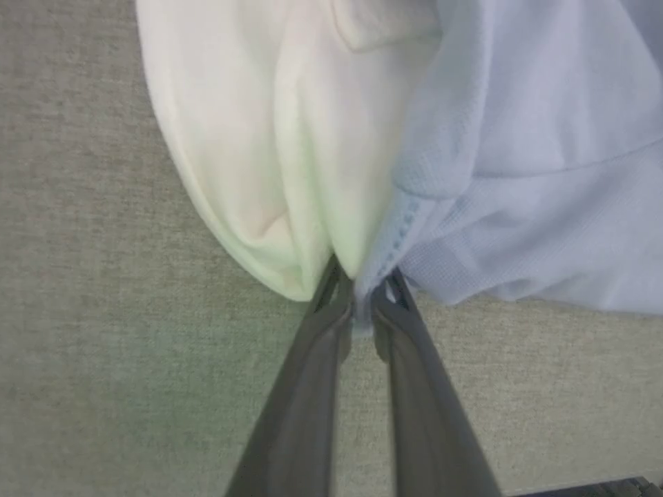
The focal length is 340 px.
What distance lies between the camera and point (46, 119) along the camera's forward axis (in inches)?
3.76

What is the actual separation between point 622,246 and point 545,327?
0.040 m

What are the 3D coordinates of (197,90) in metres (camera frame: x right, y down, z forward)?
(-0.039, -0.046, 0.097)

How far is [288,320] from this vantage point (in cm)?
11.2

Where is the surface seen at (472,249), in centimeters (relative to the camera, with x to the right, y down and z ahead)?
(4.6, 0.0, 10.7)

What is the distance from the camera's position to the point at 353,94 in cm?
9.8

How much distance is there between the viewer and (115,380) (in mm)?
108

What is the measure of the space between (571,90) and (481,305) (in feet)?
0.263

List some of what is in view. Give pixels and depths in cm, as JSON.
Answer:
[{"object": "garment", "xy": [564, 172], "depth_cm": 11.0}]

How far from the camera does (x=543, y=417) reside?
0.132 meters

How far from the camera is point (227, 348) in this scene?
110 millimetres

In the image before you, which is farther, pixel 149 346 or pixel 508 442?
pixel 508 442

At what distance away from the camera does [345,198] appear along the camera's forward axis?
9.7cm

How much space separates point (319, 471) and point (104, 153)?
10.0 centimetres

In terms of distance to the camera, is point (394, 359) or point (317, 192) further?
point (317, 192)

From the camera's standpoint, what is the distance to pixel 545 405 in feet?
0.429

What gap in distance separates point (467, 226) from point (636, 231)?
0.218ft

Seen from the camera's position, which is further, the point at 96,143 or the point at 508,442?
the point at 508,442
